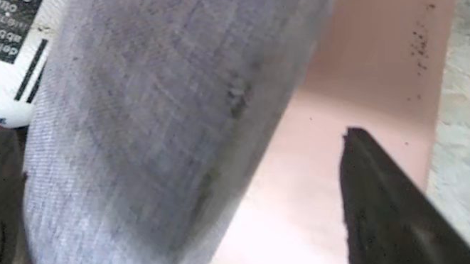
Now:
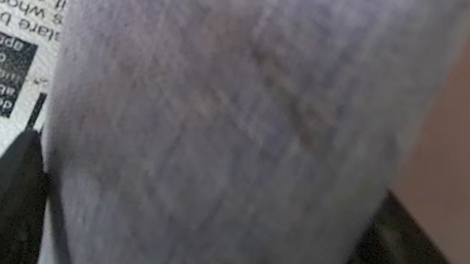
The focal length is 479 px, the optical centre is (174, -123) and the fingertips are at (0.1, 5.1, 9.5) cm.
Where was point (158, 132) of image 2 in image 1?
[183, 2]
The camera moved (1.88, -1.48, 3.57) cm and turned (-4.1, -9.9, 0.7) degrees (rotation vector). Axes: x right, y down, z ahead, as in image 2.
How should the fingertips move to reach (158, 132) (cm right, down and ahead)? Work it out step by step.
In image 1: (183, 2)
Lens distortion: small
With the camera's turn undone = (183, 2) rotated by (4.1, 9.9, -0.7) degrees = (267, -33)
Disparity in y = -33 - 132 = -165 px
Pixels from centre = -33 - (-123) = 90 px
Depth = (focal length * move down - pixels from centre * move ahead) / disparity = (479 * (-1.48) - 90 * 3.57) / (-165) = (-708.92 - 321.3) / (-165) = -1030.22 / (-165) = 6.2 cm
Right of the camera ≈ -0.2 cm
Down from the camera ≈ 3.1 cm
From the fingertips = (right, down, depth) - fingertips = (-0.2, 3.1, 6.2) - (0.1, 5.1, 9.5) = (-0.3, -2.0, -3.3) cm
Would the fingertips close on that exact spot? no
